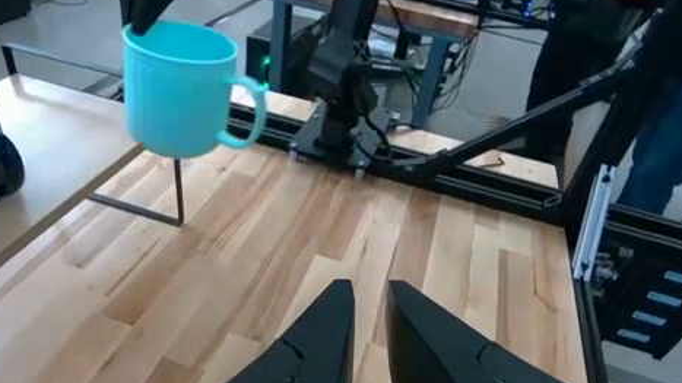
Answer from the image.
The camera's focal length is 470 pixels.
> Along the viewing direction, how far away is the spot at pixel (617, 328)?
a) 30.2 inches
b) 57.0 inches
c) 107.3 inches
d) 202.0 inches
a) 30.2 inches
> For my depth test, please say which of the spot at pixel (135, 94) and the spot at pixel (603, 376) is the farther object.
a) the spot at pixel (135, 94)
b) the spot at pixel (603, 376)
b) the spot at pixel (603, 376)
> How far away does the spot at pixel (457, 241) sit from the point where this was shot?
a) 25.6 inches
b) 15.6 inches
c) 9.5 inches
a) 25.6 inches
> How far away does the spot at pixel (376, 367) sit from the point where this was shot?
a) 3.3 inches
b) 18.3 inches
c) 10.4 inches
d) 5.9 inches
b) 18.3 inches
